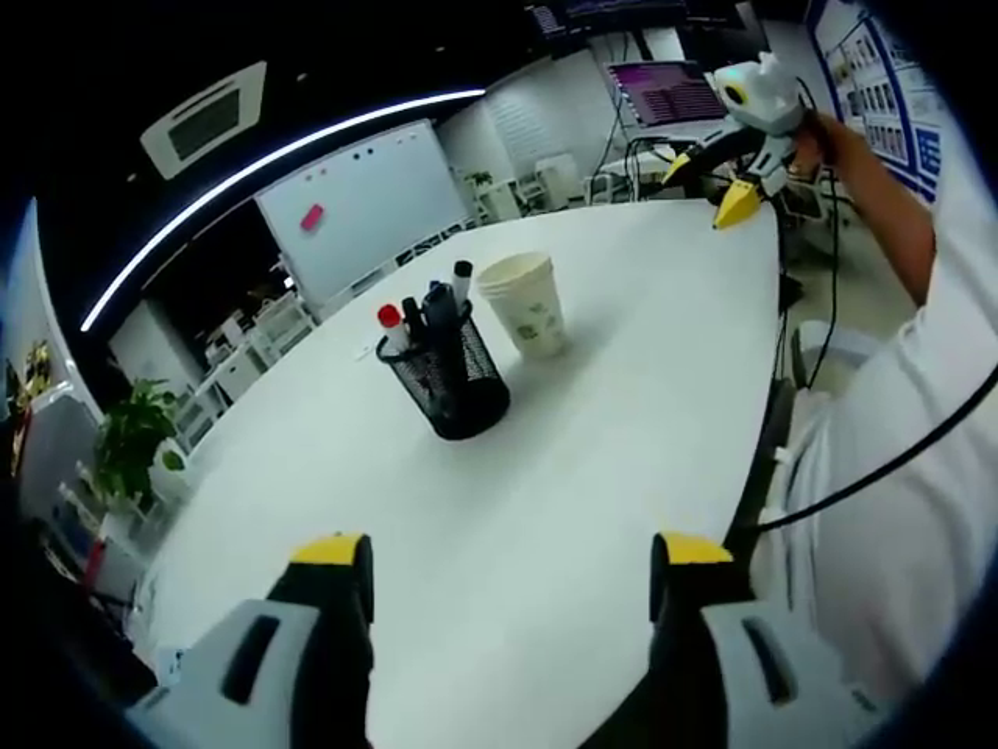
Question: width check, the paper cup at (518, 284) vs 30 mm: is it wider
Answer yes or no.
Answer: Yes.

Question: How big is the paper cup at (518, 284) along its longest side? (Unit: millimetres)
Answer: 106 mm or so.

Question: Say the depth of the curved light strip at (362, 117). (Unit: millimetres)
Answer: It's about 2931 mm away.

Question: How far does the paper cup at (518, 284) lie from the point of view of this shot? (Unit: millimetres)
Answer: About 277 mm.

